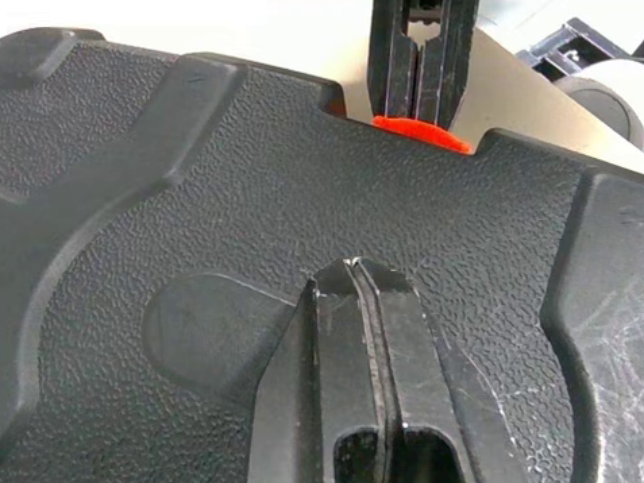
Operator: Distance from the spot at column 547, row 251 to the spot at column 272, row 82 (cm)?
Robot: ~7.2 centimeters.
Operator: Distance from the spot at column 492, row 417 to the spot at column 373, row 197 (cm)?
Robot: ~6.0 centimeters.
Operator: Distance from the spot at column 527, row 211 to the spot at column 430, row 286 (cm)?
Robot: ~2.6 centimeters.
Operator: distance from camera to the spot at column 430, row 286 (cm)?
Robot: ~10.3 centimeters.
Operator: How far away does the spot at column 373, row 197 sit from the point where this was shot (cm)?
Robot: ~11.3 centimeters.
